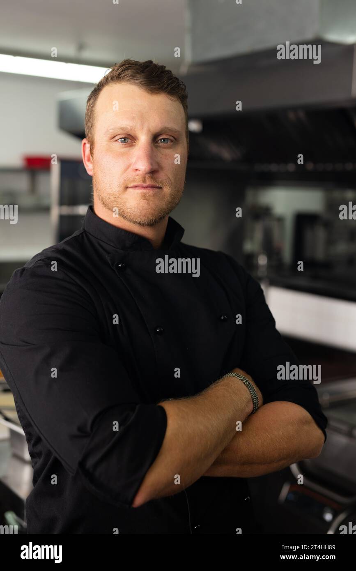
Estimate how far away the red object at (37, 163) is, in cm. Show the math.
Opposite edges: (23, 162), (51, 162)
Physical size ~ 26.8 cm
Size in the image = 51 - 23 = 28 px
Focal length ~ 580 px
Distance from the camera = focal length * physical size / size in the image = 580 * 26.8 / 28 = 555.1 cm
